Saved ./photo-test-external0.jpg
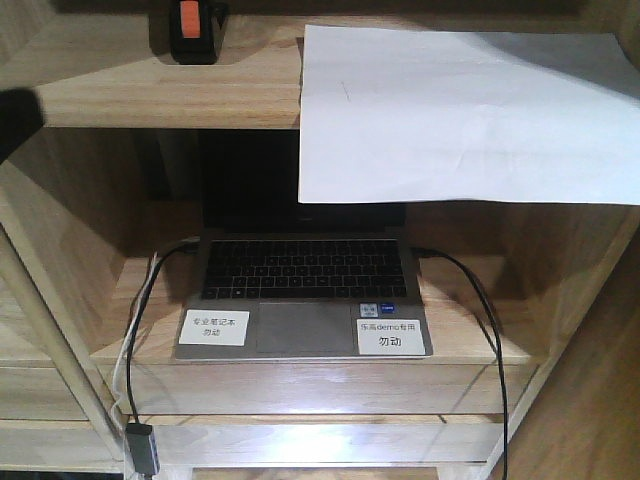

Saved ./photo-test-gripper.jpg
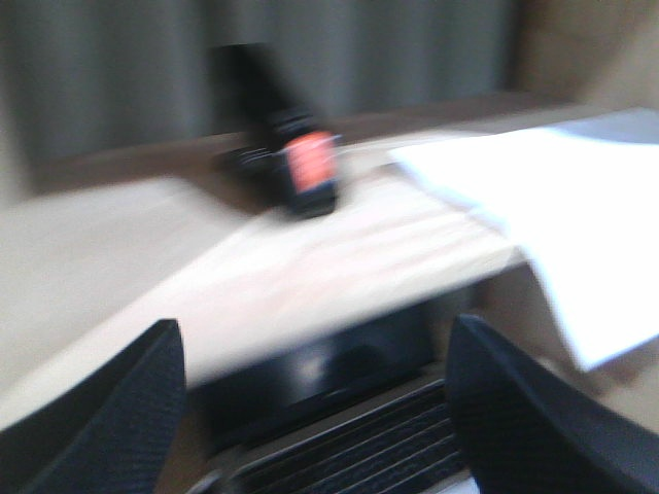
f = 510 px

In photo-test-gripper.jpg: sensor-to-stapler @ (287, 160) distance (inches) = 12
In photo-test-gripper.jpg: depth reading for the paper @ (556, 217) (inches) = 12
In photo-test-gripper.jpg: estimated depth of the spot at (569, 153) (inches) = 16
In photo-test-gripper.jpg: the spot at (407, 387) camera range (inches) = 24
